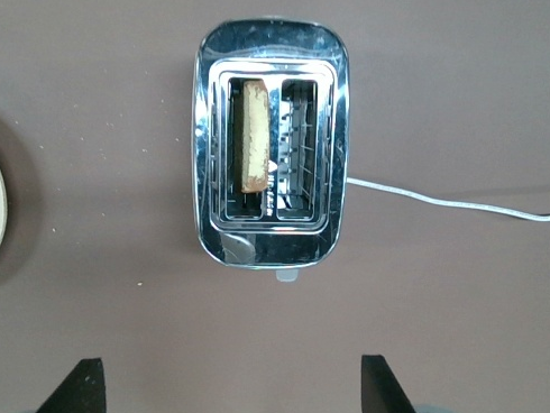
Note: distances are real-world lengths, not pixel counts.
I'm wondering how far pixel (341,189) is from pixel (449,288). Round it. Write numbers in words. Thirty-two centimetres.
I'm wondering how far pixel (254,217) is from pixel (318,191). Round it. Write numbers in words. Seven centimetres.
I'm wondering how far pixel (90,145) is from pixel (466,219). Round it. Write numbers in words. Fifty-five centimetres.
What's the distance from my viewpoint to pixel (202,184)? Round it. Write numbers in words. Forty-three centimetres.
